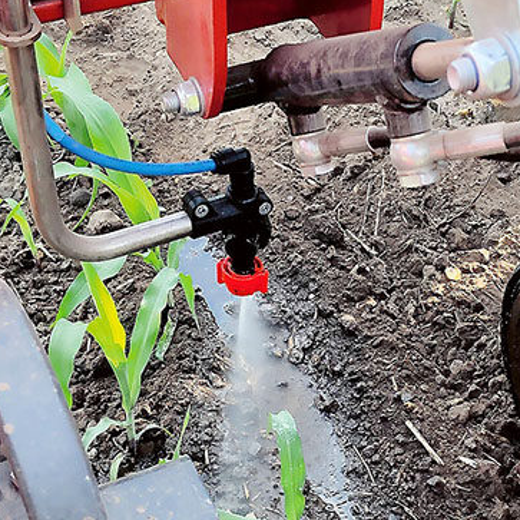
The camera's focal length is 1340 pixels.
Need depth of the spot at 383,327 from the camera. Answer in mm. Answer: 1362 mm
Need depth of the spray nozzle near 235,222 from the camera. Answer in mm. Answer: 997 mm
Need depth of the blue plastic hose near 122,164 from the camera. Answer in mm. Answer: 1071 mm
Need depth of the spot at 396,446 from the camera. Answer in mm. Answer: 1246 mm
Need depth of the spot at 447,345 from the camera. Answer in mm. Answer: 1340 mm
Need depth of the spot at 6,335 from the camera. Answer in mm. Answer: 655 mm
